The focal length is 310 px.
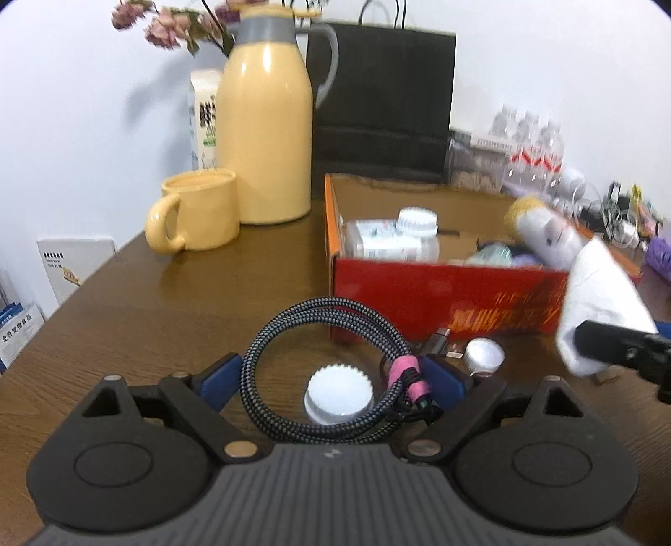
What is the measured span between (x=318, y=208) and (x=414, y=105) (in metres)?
0.237

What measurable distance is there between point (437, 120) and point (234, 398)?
495 mm

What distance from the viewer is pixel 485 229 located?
0.412 m

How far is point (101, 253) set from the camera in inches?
28.33

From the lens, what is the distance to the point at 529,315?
0.696ft

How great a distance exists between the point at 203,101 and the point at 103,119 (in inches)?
16.51

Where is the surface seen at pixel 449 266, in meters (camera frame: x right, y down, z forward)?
(0.071, -0.009, 0.183)

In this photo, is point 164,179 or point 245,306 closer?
point 245,306

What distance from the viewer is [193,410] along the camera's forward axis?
2.78 inches

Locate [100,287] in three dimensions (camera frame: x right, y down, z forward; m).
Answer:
(-0.243, 0.008, 0.261)

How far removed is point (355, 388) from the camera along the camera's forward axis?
0.167 m

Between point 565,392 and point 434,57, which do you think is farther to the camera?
point 434,57

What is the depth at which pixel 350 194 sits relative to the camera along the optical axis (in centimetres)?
37.9

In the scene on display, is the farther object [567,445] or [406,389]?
[406,389]

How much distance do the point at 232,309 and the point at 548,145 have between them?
692 mm

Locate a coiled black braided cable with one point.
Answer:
[253, 357]

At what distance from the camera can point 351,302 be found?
0.168 m

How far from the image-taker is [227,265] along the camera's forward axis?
0.311 m
